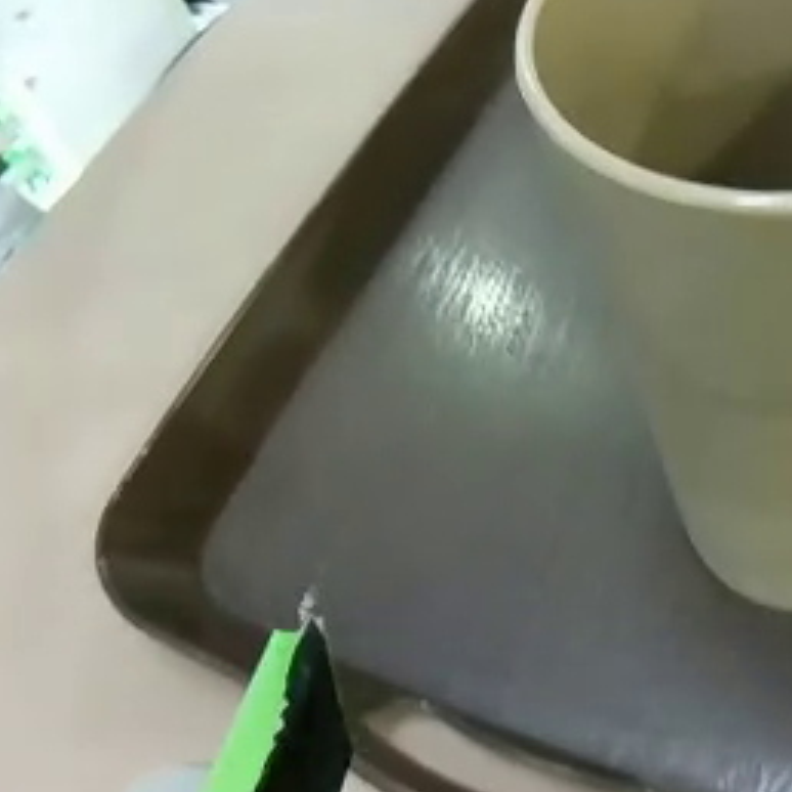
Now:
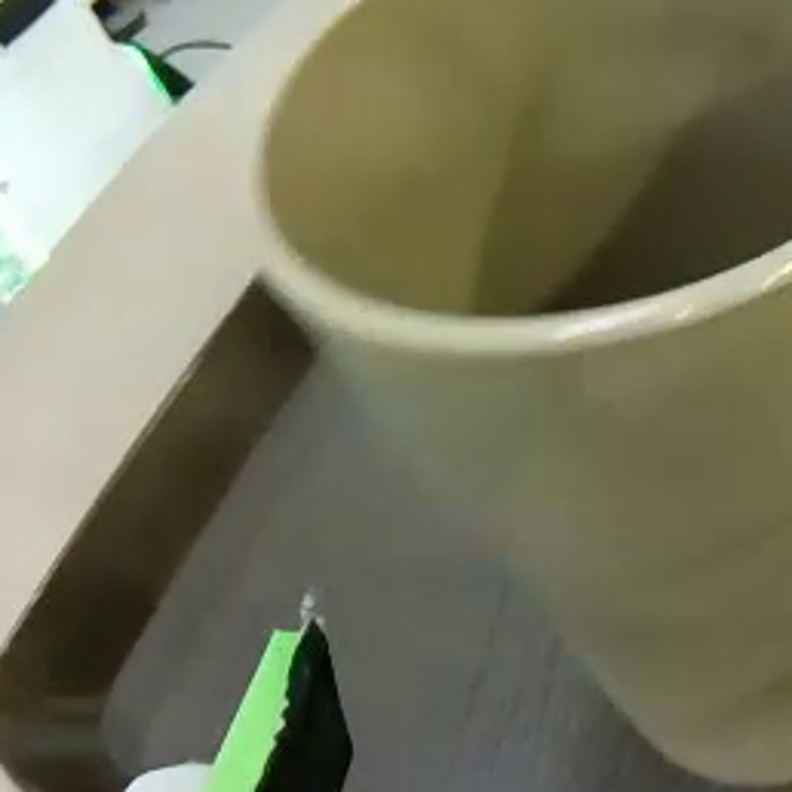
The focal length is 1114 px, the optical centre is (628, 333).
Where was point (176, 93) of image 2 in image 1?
[191, 2]
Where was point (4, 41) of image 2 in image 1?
out of view
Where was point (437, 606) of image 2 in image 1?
[516, 463]
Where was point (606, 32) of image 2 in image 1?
out of view
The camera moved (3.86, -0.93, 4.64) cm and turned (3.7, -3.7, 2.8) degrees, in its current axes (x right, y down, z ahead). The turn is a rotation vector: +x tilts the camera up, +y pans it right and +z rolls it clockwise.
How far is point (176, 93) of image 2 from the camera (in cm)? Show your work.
In image 1: (191, 2)
Lens distortion: too large to triangulate
Depth ≈ 75.0 cm
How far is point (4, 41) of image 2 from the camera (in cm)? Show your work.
In image 1: out of view, so can't triangulate
Depth ≈ 52.3 cm
